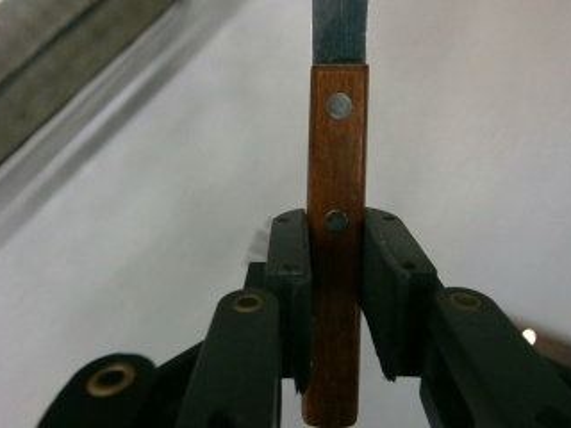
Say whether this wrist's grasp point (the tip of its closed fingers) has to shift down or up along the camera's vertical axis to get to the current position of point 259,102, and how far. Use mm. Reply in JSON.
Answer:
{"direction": "up", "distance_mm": 59}

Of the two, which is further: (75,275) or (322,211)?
(75,275)

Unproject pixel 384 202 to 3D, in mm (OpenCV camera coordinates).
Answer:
(43, -5, 168)

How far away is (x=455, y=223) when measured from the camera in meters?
0.165

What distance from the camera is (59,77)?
0.163 m

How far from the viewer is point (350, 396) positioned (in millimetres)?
92

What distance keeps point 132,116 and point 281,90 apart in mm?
68

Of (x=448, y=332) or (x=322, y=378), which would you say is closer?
(x=448, y=332)

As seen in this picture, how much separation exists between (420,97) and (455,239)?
2.64 inches

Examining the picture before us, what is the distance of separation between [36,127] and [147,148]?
0.048 m

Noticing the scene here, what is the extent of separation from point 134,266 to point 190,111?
73mm

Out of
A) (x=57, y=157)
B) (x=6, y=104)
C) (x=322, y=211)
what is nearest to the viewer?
(x=322, y=211)

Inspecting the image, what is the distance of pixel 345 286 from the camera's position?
3.51 inches

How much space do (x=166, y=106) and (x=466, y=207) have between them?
0.142 m

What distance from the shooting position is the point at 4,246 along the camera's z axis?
0.170 meters

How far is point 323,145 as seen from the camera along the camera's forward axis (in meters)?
0.082

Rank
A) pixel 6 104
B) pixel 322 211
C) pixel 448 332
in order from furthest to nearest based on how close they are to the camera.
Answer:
pixel 6 104, pixel 322 211, pixel 448 332

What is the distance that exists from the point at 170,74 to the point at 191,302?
10.5cm

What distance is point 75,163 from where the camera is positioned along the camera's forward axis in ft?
0.576

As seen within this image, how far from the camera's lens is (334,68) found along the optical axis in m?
0.079

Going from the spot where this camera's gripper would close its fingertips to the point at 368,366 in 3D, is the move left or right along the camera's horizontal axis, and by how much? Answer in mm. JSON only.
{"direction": "right", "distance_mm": 20}

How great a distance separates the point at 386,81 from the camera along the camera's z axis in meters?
0.177

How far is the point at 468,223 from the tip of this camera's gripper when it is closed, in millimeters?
83

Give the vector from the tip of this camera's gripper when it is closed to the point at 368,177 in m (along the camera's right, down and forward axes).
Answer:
(0.022, -0.024, 0.057)

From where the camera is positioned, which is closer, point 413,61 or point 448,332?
point 448,332

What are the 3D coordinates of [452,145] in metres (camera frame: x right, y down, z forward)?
(0.075, -0.031, 0.171)

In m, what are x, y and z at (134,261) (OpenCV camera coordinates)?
(-0.064, 0.020, 0.167)
